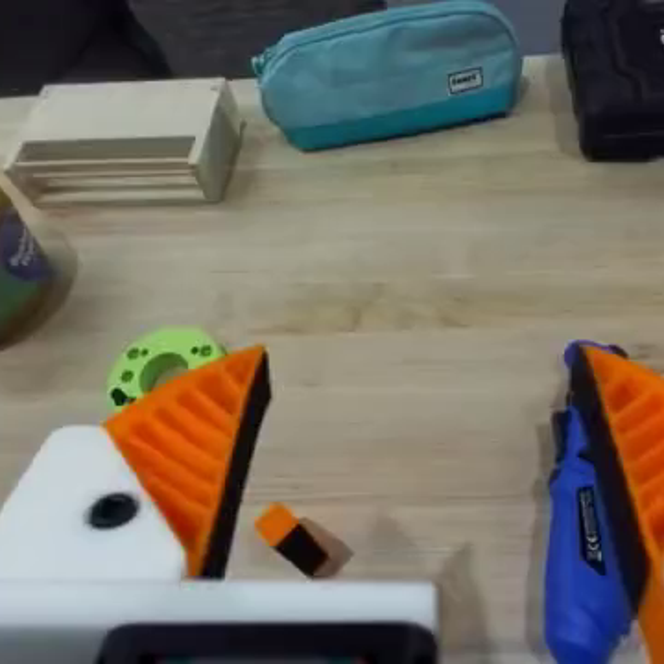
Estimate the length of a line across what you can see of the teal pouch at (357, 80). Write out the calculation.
True span ~ 23.1 cm
Opposite edges: (263, 99), (516, 48)
Apparent span = sqrt((516 - 263)**2 + (99 - 48)**2) = 258 px
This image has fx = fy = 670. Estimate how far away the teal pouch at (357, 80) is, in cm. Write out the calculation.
Distance from the camera = focal length * true span / apparent span = 670 * 23.1 / 258 = 60.0 cm
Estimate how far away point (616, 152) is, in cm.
57.9
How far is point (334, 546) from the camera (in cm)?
44.3
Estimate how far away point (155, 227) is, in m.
0.609
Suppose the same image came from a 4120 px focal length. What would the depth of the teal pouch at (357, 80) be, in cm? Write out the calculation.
Distance from the camera = focal length * true span / apparent span = 4120 * 23.1 / 258 = 368.9 cm
